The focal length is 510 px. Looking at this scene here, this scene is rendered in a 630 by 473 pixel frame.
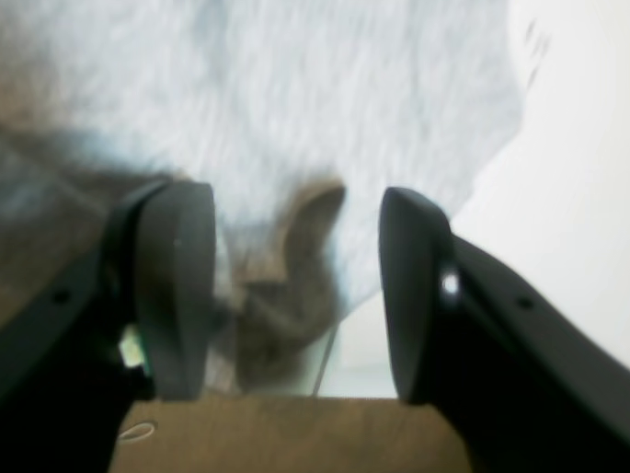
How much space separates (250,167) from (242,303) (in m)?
0.039

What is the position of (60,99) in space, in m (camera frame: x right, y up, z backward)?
(-0.055, 0.029, -0.107)

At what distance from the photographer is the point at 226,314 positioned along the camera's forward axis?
0.454 feet

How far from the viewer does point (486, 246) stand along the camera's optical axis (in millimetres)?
158

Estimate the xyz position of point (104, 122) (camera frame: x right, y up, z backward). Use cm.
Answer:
(-4.7, 2.5, -11.1)

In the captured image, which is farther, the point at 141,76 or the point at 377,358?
the point at 377,358

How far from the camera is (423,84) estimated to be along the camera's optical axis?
0.422ft

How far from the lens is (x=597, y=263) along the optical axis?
175 millimetres

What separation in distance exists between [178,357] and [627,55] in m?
0.144

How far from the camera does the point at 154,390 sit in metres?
0.087

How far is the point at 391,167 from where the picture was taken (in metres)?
0.134

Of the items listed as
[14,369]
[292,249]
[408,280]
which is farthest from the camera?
[292,249]

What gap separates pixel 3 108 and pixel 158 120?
3.2 centimetres

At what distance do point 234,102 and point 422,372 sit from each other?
0.072 m

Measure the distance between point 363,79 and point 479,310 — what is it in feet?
0.226

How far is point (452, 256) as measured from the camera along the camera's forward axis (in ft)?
0.270

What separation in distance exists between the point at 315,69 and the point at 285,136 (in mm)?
17

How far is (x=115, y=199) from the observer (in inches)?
4.63

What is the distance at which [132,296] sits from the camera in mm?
78

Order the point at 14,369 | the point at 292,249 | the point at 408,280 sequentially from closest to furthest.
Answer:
the point at 14,369, the point at 408,280, the point at 292,249

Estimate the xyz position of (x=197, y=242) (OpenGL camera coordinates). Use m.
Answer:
(-0.023, -0.001, -0.098)
